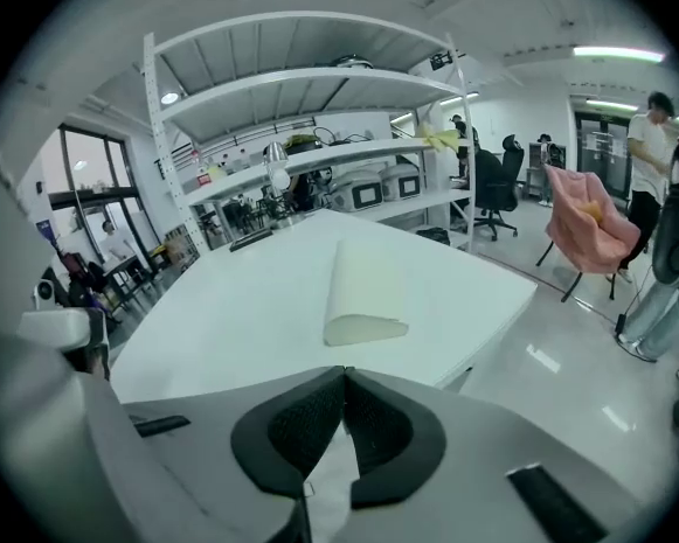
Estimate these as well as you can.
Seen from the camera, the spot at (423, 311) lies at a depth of 13.7 cm.
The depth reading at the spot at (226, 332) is 18.5 cm.
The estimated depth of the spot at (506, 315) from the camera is 10.3 cm.
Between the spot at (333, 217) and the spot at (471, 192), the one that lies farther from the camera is the spot at (471, 192).
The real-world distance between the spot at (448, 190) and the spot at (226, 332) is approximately 176.7 cm.
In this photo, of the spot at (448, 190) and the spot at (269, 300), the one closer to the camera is the spot at (269, 300).
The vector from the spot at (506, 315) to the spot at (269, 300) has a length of 25.1 cm.
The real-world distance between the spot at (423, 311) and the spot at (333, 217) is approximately 48.3 cm.
